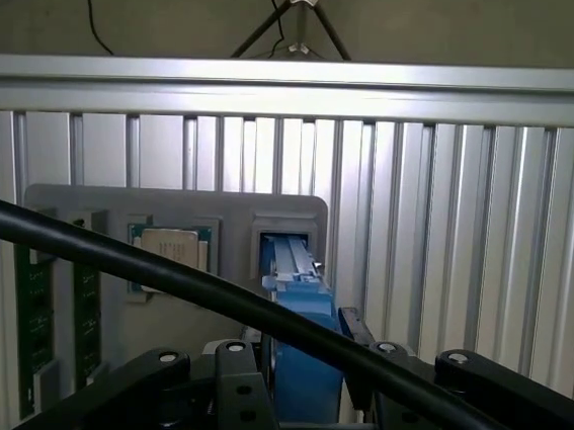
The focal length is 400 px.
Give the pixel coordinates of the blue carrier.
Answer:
(298, 304)

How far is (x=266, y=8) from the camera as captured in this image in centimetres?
108.9

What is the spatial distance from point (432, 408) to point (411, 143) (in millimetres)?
219

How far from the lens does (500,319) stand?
28.3 cm

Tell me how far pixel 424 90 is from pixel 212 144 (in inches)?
5.81

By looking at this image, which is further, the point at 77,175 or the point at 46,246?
the point at 77,175

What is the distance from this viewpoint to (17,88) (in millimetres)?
264

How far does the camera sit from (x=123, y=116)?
0.266 m

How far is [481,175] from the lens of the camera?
276 mm

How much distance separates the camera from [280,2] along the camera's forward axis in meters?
1.084

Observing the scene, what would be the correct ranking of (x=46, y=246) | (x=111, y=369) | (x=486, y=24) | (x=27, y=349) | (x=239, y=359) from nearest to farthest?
(x=46, y=246) < (x=239, y=359) < (x=27, y=349) < (x=111, y=369) < (x=486, y=24)

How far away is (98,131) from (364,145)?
0.597ft

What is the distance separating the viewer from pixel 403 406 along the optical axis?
82 millimetres

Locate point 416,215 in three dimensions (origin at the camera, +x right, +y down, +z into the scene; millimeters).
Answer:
(89, 0, 277)

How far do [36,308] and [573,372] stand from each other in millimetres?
376

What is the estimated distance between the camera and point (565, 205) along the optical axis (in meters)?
0.277

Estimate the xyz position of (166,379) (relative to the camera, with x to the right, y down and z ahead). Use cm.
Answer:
(-2.9, 4.0, 9.4)

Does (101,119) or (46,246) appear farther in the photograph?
(101,119)

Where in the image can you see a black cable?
[151, 262]
